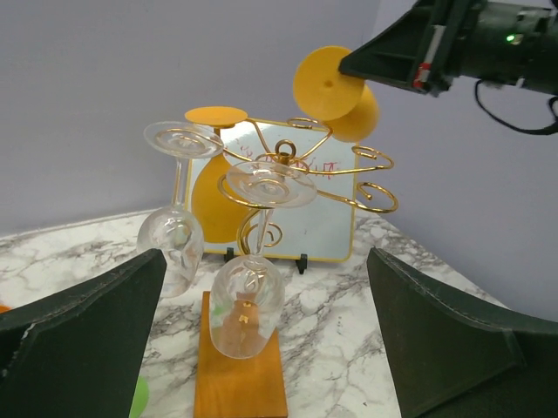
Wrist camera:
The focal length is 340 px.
The direct distance between the surface at <481, 138> and the surface at <503, 397> works out to 82.0 centimeters.
The z-distance from the camera to the surface at <150, 253> is 13.7 centimeters.
The picture puts the surface at <503, 397> at a depth of 6.3 centimeters.
From the look of it, the surface at <481, 138> is 74.9 centimeters from the camera.
The camera is separated from the surface at <491, 217> by 76.9 centimeters.
From the surface at <150, 253> to the surface at <355, 334> it is 53.0 centimeters.
